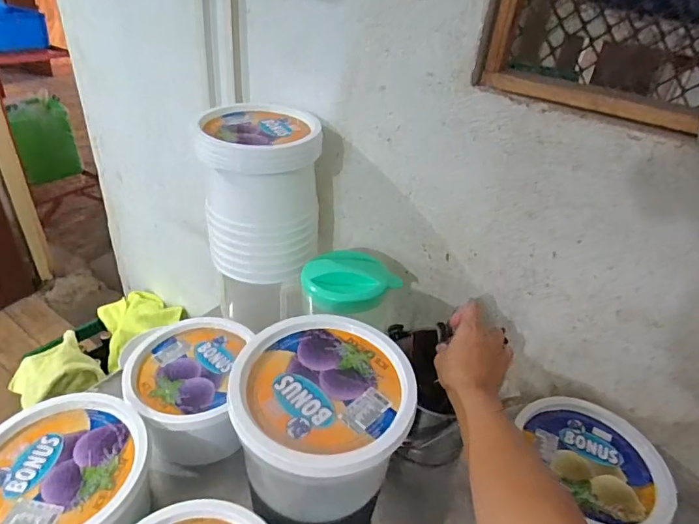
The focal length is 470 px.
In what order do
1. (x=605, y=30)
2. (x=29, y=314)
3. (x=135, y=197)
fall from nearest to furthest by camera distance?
(x=605, y=30) < (x=135, y=197) < (x=29, y=314)

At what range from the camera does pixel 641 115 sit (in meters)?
0.468

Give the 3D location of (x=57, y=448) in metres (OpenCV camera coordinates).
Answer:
(-0.314, 0.200, 0.503)

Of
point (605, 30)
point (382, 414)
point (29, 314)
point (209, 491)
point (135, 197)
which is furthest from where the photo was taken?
point (29, 314)

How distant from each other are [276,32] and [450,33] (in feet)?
0.908

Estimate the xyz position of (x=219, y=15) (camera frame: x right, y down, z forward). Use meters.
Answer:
(-0.204, -0.387, 0.735)

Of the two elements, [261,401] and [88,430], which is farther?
[88,430]

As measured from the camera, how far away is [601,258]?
547mm

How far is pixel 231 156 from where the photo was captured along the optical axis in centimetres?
62.3

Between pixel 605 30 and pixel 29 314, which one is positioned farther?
pixel 29 314

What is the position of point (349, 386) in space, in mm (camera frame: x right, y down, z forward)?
(0, 119, 445)

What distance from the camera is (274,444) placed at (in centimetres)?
38.7

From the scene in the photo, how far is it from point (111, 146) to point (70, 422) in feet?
2.694

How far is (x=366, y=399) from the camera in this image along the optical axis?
1.421 ft

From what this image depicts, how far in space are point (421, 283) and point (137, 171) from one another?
78.9 centimetres

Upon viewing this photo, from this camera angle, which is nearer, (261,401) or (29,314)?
(261,401)

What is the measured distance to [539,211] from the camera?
566 millimetres

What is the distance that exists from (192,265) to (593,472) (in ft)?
3.236

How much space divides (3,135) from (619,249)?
7.305ft

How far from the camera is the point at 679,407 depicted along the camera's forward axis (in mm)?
589

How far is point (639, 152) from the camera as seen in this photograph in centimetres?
47.1

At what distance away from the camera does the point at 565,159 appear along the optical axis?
519 millimetres

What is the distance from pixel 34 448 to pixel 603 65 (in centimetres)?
75.3
